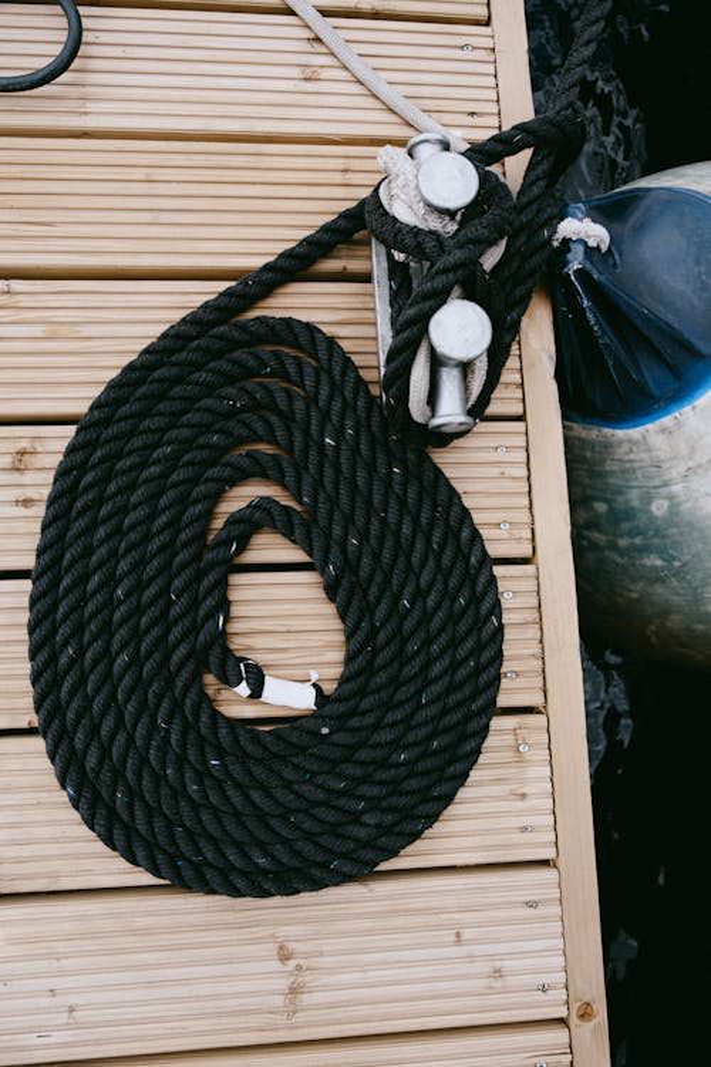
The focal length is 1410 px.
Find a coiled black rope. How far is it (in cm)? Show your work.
Position in the image: (178, 611)
Opposite edges: (223, 298), (286, 889)
Size in pixels = √((286 - 223)² + (889 - 298)²) = 594 px
Physical size ≈ 59.0 cm
Distance from the camera = focal length × physical size / size in pixels = 1410 × 59.0 / 594 = 140.1 cm
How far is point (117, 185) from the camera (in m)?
1.480
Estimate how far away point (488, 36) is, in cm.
157.6
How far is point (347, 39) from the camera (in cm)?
154.9
